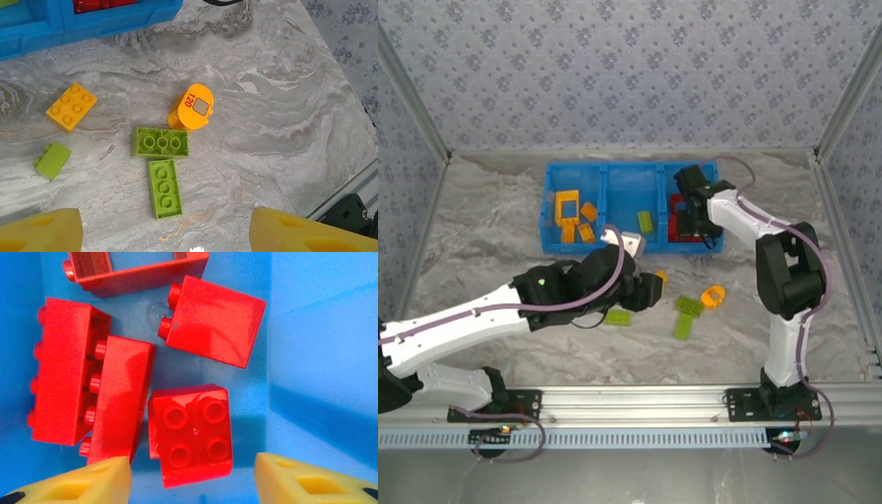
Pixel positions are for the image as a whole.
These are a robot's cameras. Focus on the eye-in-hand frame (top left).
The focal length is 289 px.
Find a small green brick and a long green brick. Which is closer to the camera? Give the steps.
Small green brick: at (53, 161), depth ≈ 27.2 cm
Long green brick: at (164, 189), depth ≈ 33.0 cm
Comparison: 27.2 < 33.0
Closer to the camera: small green brick
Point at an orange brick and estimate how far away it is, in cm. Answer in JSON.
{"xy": [71, 106], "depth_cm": 30.7}
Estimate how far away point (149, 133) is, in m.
0.334
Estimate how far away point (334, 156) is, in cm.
45.7
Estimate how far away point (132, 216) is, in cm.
31.5
